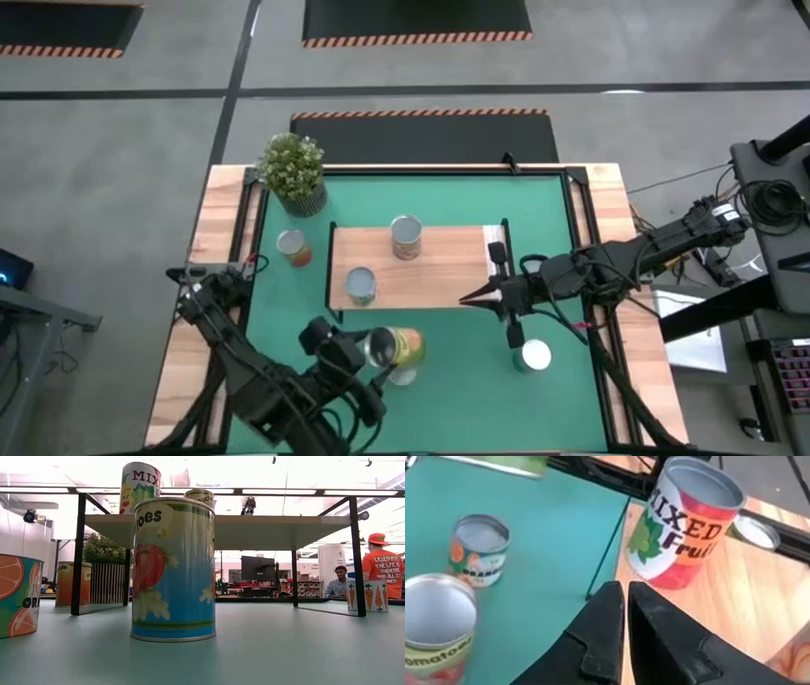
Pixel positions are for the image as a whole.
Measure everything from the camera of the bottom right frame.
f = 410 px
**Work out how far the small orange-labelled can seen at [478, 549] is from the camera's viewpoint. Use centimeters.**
41.1

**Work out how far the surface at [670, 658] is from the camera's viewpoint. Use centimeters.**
6.9

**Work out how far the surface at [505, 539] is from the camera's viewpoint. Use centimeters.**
43.8

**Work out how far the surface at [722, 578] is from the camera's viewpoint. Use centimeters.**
35.9

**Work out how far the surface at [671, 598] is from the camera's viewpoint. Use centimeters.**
32.0

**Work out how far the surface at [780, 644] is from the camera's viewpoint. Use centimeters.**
32.4

